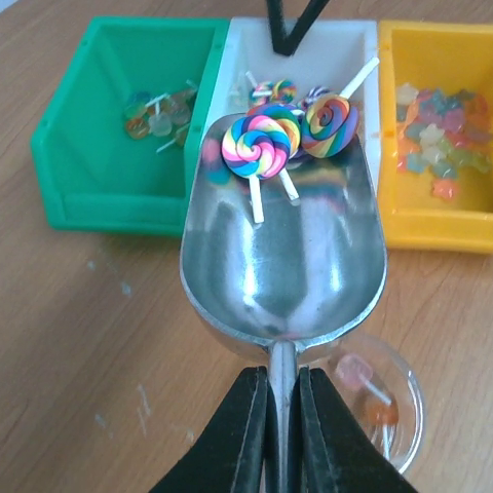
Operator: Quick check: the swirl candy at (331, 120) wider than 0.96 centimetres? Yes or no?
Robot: Yes.
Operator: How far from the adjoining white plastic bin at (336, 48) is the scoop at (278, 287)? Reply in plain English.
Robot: The real-world distance between the scoop at (278, 287) and the adjoining white plastic bin at (336, 48) is approximately 28.1 centimetres.
